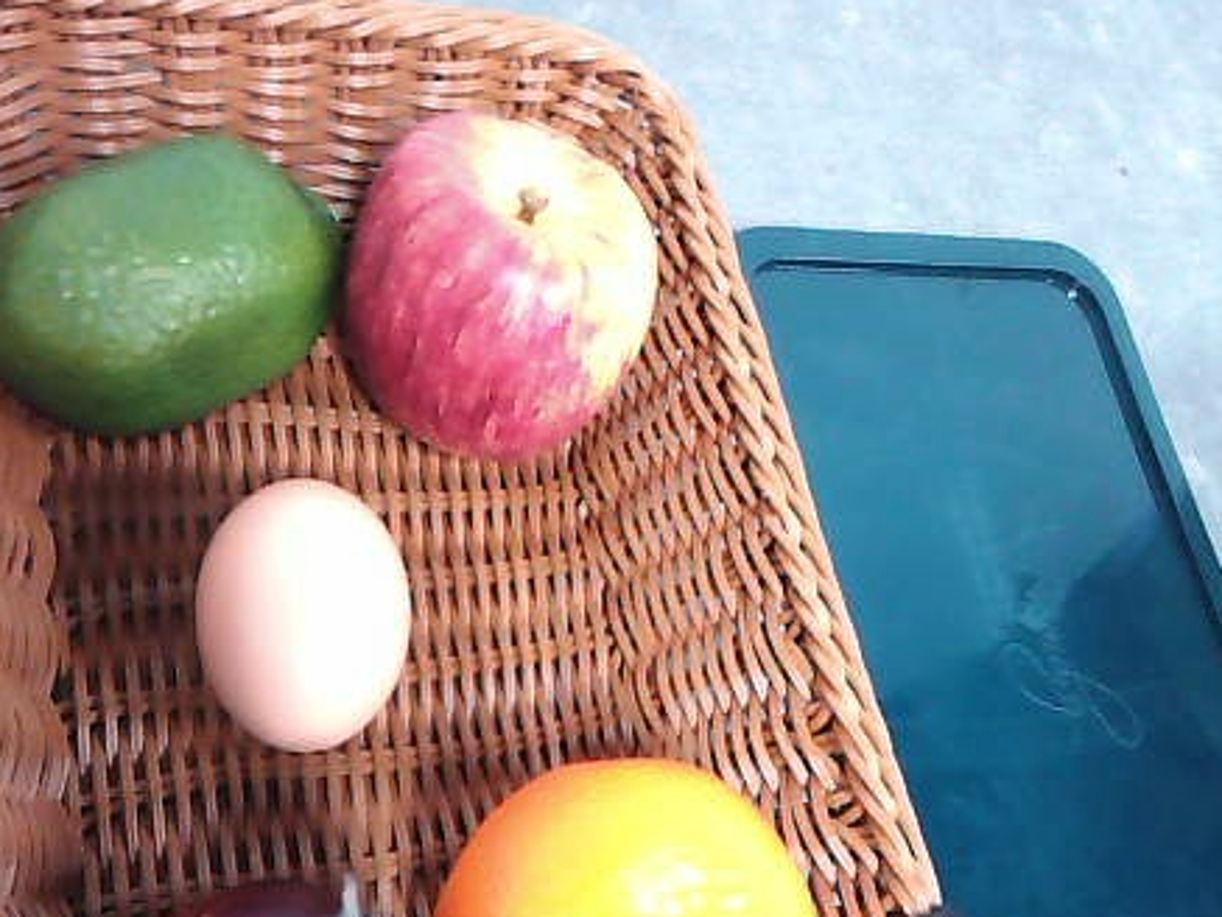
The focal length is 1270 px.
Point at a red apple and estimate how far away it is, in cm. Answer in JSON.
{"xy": [501, 247], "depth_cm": 27.3}
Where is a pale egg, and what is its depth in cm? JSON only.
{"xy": [303, 605], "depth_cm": 25.8}
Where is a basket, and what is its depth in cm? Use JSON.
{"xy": [627, 591], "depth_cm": 32.7}
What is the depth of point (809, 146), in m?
0.444
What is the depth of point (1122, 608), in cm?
41.4
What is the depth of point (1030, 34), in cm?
52.1
